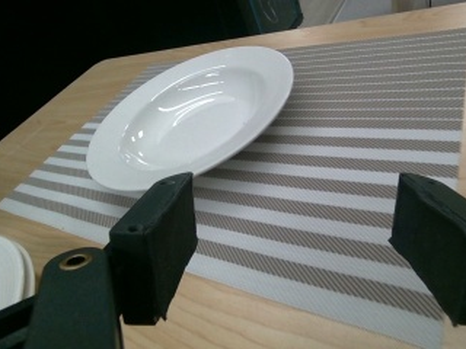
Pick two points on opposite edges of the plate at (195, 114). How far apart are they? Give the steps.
True span ≈ 20.2 cm
Edge pixels: (88, 169), (291, 68)
Span in the image = √((291 − 88)² + (169 − 68)²) = 227 px
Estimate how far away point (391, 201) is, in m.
0.202
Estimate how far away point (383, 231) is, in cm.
18.9
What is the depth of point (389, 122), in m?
0.249
